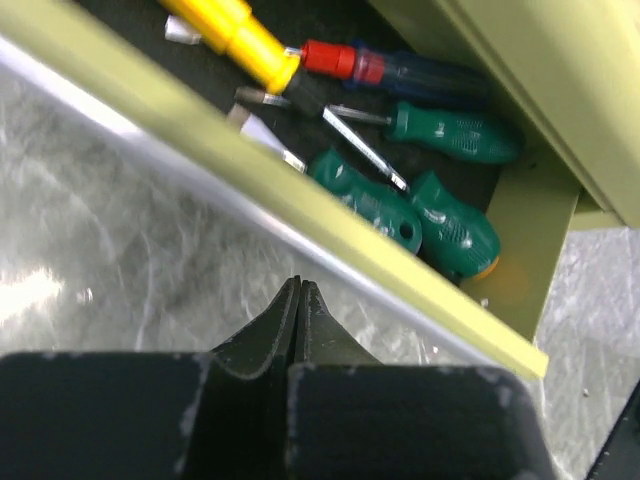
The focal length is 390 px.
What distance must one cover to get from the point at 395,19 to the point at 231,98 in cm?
9.5

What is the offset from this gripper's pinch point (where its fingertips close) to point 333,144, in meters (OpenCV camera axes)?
(0.013, -0.063, 0.031)

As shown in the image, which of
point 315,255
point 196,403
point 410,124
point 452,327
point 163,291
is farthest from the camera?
point 163,291

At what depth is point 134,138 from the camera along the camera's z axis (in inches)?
3.90

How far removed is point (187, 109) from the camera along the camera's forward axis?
3.90 inches

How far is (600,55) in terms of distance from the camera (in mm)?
123

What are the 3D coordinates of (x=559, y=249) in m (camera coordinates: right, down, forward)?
(0.116, 0.003, 0.188)

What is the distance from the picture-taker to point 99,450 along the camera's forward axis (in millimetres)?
29

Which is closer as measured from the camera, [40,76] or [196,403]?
[196,403]

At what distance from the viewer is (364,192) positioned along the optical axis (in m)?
0.160

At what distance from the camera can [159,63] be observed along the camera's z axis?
152mm

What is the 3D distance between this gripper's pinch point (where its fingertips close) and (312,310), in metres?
0.040

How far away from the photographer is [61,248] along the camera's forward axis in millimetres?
197

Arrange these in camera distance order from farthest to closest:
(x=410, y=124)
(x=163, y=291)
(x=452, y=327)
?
(x=163, y=291) → (x=410, y=124) → (x=452, y=327)

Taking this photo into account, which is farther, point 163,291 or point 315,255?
point 163,291

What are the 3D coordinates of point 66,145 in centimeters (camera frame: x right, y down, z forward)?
(-13.0, -5.0, 20.0)

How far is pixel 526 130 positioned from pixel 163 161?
19.4 cm

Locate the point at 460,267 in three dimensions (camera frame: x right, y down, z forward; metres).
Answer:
(0.070, 0.012, 0.194)

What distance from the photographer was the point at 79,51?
88mm

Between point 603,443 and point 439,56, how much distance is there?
491 millimetres

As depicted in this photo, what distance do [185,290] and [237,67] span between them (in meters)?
0.127

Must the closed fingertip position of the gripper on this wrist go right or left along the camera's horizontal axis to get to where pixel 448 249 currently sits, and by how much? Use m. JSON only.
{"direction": "right", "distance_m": 0.069}

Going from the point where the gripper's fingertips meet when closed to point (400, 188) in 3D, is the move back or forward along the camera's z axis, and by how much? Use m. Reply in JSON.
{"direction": "forward", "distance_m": 0.037}

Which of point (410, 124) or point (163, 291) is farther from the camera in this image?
point (163, 291)

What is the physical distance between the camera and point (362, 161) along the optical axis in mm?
186

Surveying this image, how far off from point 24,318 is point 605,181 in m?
0.273

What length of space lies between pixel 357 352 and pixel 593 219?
6.91 inches
